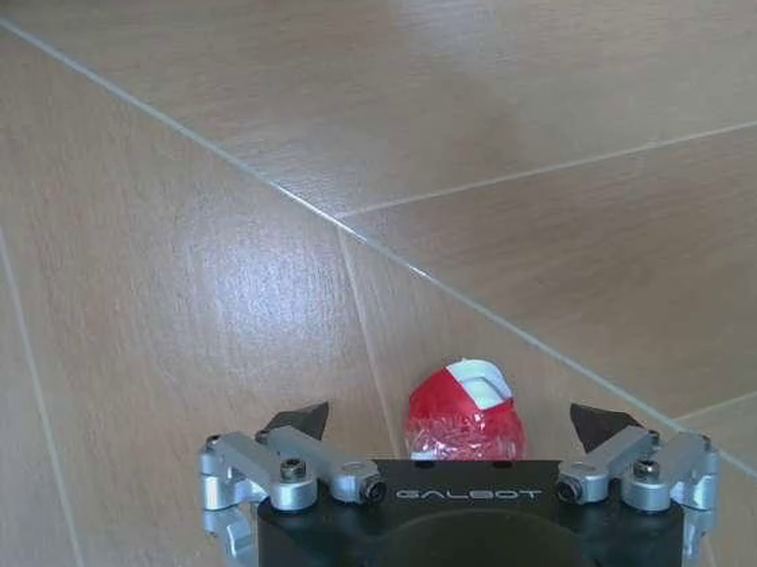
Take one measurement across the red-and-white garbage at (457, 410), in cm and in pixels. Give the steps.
Physical size ≈ 4.7 cm
Edge pixels: (408, 410), (516, 410)
Apparent size = 516 - 408 = 108 px
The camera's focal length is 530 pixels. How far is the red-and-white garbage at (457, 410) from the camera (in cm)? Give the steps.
Distance = focal length × physical size / apparent size = 530 × 4.7 / 108 = 23.1 cm
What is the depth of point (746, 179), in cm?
28.6
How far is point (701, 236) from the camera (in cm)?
28.0
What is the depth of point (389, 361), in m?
0.25
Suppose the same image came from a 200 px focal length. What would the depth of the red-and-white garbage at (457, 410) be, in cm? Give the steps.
Distance = focal length × physical size / apparent size = 200 × 4.7 / 108 = 8.7 cm
